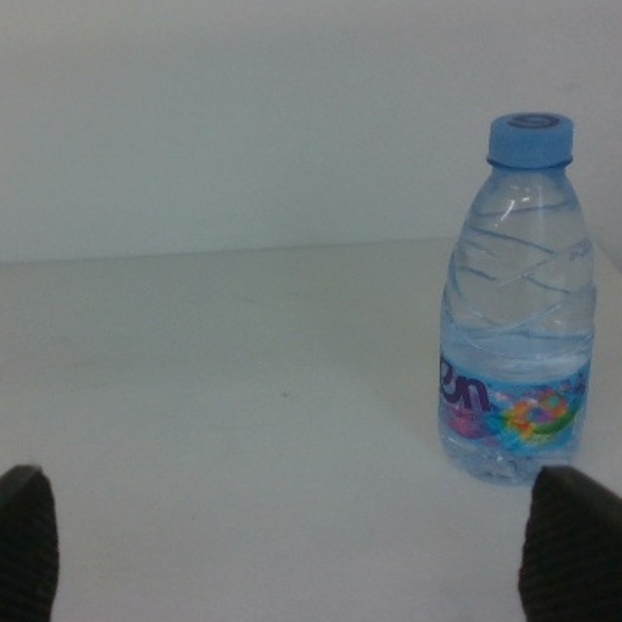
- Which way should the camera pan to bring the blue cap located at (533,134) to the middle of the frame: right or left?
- Right.
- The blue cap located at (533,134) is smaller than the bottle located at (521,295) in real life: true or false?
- True.
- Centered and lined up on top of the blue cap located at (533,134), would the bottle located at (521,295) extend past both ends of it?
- Yes.
